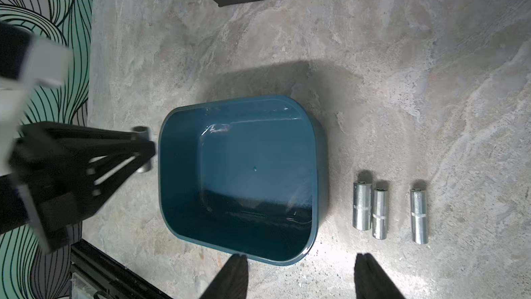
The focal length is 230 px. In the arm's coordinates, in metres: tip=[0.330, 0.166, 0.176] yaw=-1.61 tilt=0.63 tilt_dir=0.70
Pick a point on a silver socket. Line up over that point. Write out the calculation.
Silver socket: pixel (362, 200)
Where the gripper would land: (365, 188)
Offset right in the picture ≈ -0.003 m
Offset up in the picture ≈ -0.012 m
Picture right, in the arm's axes = (cos(yaw), sin(yaw)) = (cos(-1.61), sin(-1.61)) = (-0.039, -0.999)
Picture up, in the arm's axes = (-sin(yaw), cos(yaw)) = (0.999, -0.039)
Move = offset right * picture right + offset up * picture up = -0.003 * (-0.039, -0.999) + (-0.012) * (0.999, -0.039) = (-0.012, 0.003) m
Target = tip + move = (0.330, 0.166) + (-0.012, 0.003) = (0.318, 0.169) m
Length of the move = sqrt((-0.012)^2 + 0.003^2) = 0.012 m
Lined up to begin with (within 0.02 m)? 0.012 < 0.02, so yes
